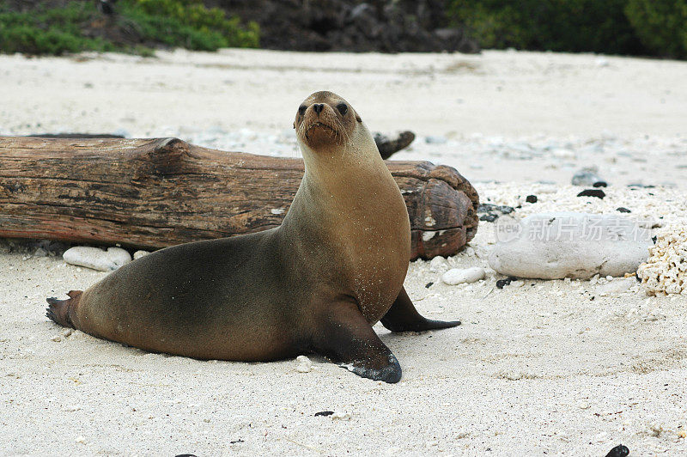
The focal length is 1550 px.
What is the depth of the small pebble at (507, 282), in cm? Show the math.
Edges: (495, 286), (516, 278)
Actual span ≈ 14.3 cm
Span in the image = √((516 − 495)² + (286 − 278)²) = 22 px
Distance = focal length × actual span / span in the image = 1550 × 14.3 / 22 = 1007.5 cm
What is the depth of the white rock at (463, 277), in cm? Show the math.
Edges: (441, 278), (485, 273)
Actual span ≈ 30.2 cm
Span in the image = √((485 − 441)² + (278 − 273)²) = 44 px
Distance = focal length × actual span / span in the image = 1550 × 30.2 / 44 = 1063.9 cm
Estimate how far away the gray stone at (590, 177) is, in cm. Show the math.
Edges: (570, 181), (605, 181)
Actual span ≈ 33.4 cm
Span in the image = 605 − 570 = 35 px
Distance = focal length × actual span / span in the image = 1550 × 33.4 / 35 = 1479.1 cm
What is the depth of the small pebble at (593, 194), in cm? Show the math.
Edges: (578, 193), (605, 195)
Actual span ≈ 22.8 cm
Span in the image = √((605 − 578)² + (195 − 193)²) = 27 px
Distance = focal length × actual span / span in the image = 1550 × 22.8 / 27 = 1308.9 cm
